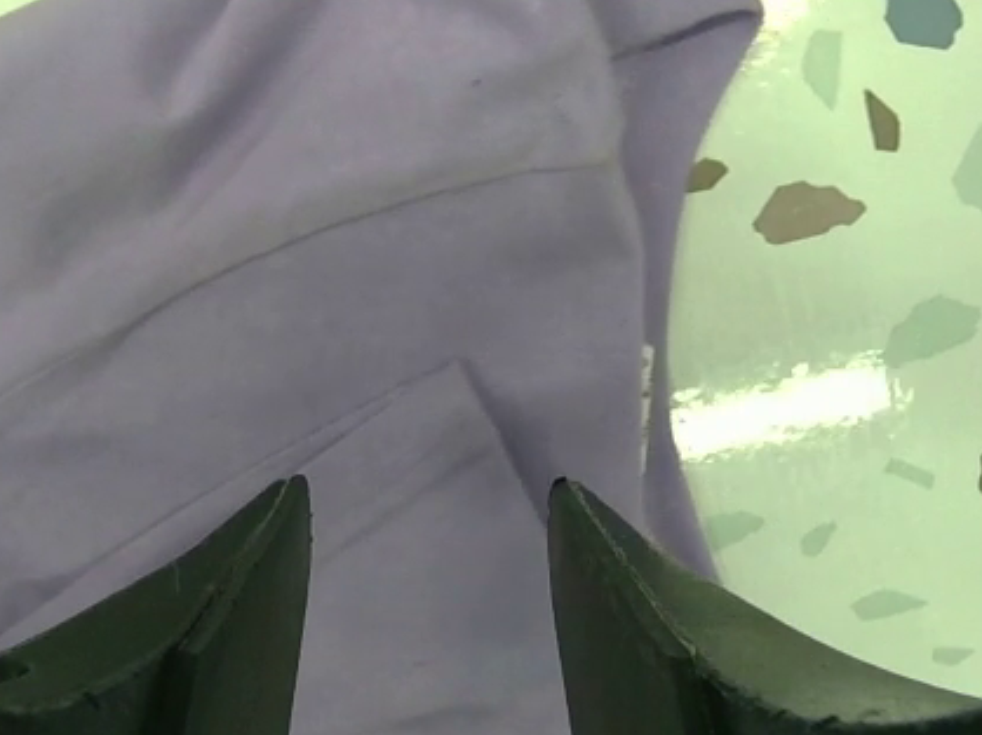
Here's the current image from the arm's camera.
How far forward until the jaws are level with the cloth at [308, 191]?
approximately 6.9 centimeters
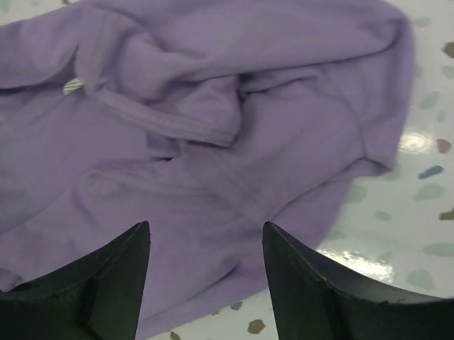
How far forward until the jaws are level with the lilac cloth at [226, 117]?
approximately 8.2 centimeters
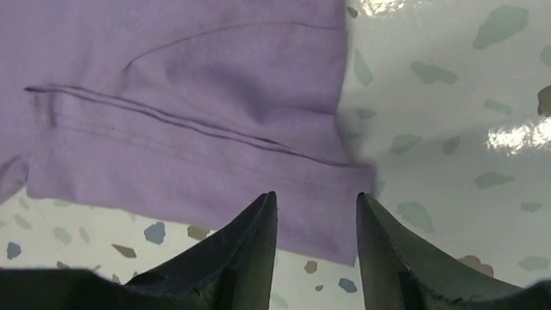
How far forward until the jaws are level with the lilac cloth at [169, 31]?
approximately 8.9 centimeters
